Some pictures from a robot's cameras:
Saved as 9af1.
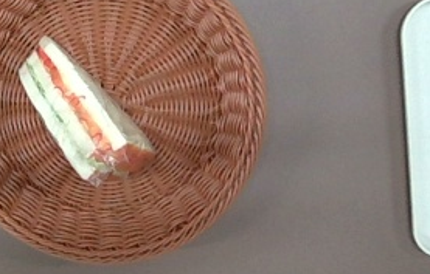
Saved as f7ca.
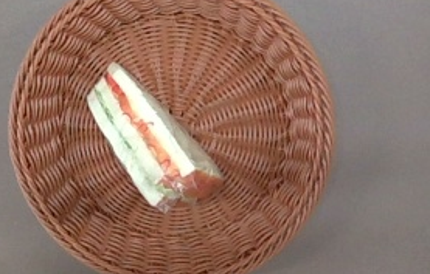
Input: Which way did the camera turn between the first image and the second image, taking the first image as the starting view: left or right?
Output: left
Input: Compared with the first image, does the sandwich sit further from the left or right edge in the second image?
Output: left
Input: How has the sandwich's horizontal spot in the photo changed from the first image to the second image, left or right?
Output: right
